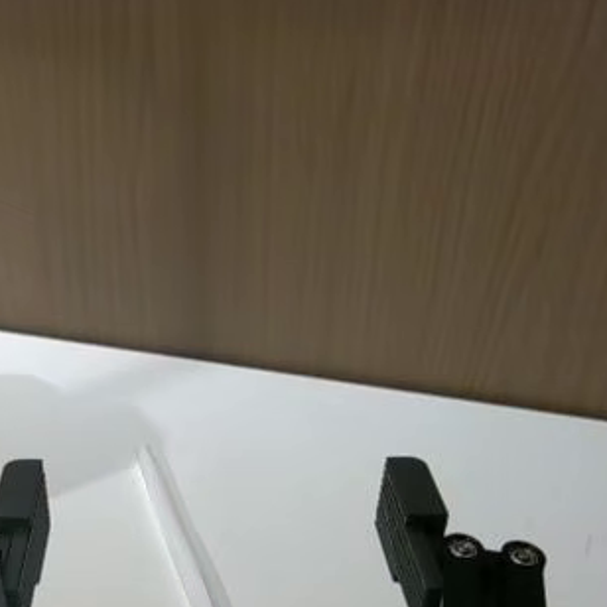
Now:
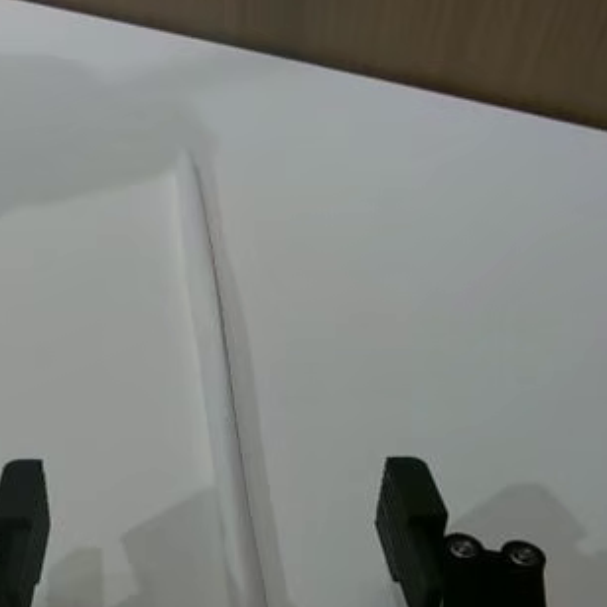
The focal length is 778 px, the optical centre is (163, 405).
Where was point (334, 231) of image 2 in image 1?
[270, 499]
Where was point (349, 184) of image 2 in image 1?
[273, 459]
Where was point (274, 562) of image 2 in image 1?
out of view
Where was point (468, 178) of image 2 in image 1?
[357, 445]
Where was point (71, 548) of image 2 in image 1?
out of view
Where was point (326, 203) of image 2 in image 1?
[259, 477]
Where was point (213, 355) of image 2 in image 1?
out of view
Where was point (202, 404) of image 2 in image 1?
out of view
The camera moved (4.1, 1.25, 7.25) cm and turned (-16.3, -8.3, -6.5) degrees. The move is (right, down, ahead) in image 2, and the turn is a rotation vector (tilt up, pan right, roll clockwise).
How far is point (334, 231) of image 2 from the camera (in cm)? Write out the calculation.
In image 1: (270, 499)
Lens distortion: small
Without the rotation = (270, 499) rotated by (16.3, 8.3, 6.5) degrees = (390, 294)
Disparity in y = 294 - 231 = 63 px
Pixels from centre = 294 - 405 = -111 px
Depth = (focal length * move down - pixels from centre * move ahead) / disparity = (778 * 1.25 - (-111) * 7.25) / 63 = (972.5 - (-804.75)) / 63 = 1777.25 / 63 = 28.2 cm
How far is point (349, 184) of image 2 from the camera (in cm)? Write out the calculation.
In image 1: (273, 459)
Lens distortion: small
Without the rotation = (273, 459) rotated by (16.3, 8.3, 6.5) degrees = (401, 253)
Disparity in y = 253 - 184 = 69 px
Pixels from centre = 253 - 405 = -152 px
Depth = (focal length * move down - pixels from centre * move ahead) / disparity = (778 * 1.25 - (-152) * 7.25) / 69 = (972.5 - (-1102)) / 69 = 2074.5 / 69 = 30.1 cm
